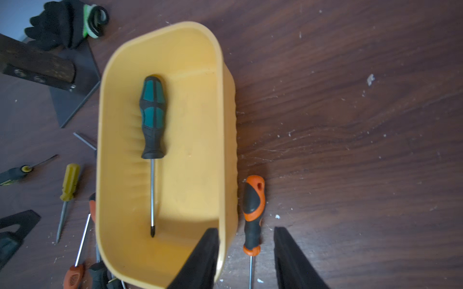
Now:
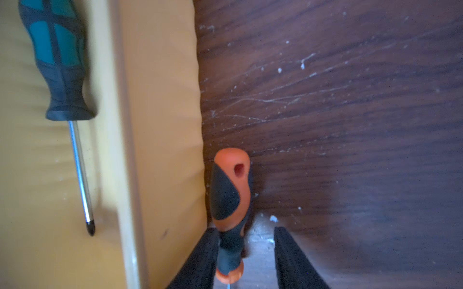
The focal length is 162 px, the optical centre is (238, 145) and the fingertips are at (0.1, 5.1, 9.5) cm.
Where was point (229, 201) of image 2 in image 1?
[255, 203]
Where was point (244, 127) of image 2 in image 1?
[260, 164]
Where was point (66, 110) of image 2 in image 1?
[154, 153]
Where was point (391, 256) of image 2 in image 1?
[339, 233]
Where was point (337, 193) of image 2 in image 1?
[311, 199]
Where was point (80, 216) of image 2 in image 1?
[149, 221]
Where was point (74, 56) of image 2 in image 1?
[161, 122]
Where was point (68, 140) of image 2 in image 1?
[147, 170]
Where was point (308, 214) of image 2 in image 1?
[296, 212]
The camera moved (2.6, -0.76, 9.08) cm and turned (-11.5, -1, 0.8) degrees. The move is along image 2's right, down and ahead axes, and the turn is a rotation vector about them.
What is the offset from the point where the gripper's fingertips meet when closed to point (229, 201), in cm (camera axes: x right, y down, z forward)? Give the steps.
Match in image 1: (255, 203)
Lens distortion: small, but non-square pixels can throw off triangulation
Depth by eye ≈ 8.6 cm
Right of the camera ≈ -0.5 cm
Down from the camera ≈ 2.8 cm
Offset = (right, down, depth) − fingertips = (-0.5, 2.8, 8.6) − (0.1, 5.1, 9.5) = (-0.6, -2.3, -0.9) cm
Between the fingers? no
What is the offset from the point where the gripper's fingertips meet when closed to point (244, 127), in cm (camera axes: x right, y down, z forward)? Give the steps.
Match in image 1: (260, 164)
Lens distortion: small
With the camera's turn undone = (260, 164) rotated by (11.5, 1, -0.8) degrees = (263, 131)
Shift in x = 263 − 244 = 19 px
Pixels from centre = 263 − 238 = 25 px
Depth = (focal length × move right − pixels from centre × move ahead) / shift = (162 × 2.6 − 25 × 9.08) / 19 = (421.2 − 227) / 19 = 194.2 / 19 = 10.2 cm
Right of the camera = (x − centre x) × depth / focal length = (244 − 238) × 10.2 / 162 = 0.4 cm
Down from the camera = (y − centre y) × depth / focal length = (127 − 145) × 10.2 / 162 = -1.1 cm
Offset = (right, down, depth) − fingertips = (0.4, -1.1, 10.2) − (0.1, 5.1, 9.5) = (0.3, -6.2, 0.7) cm
Between the fingers? no
